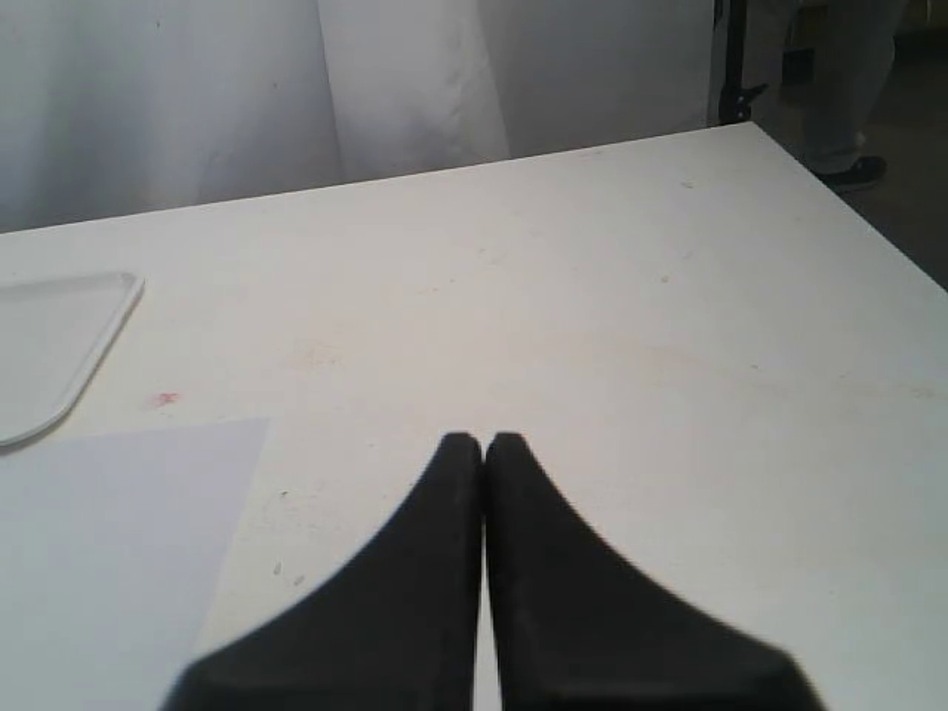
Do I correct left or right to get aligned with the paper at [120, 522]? Left.
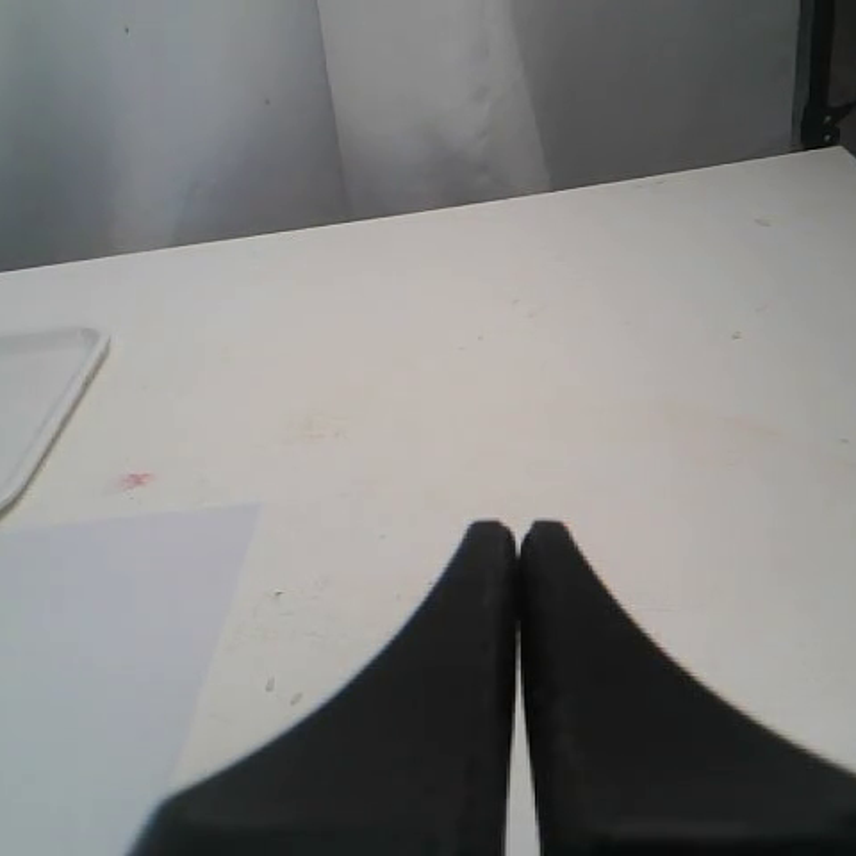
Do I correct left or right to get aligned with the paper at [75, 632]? Left.
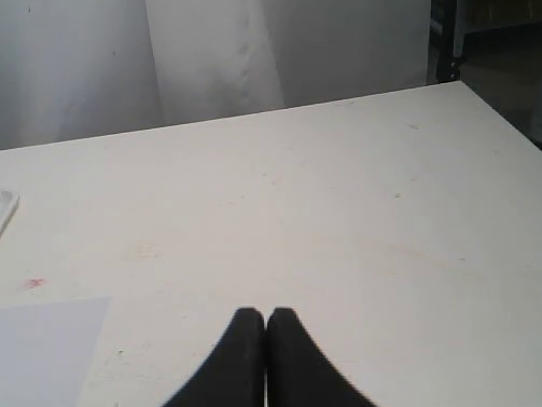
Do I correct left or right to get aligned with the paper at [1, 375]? Left.
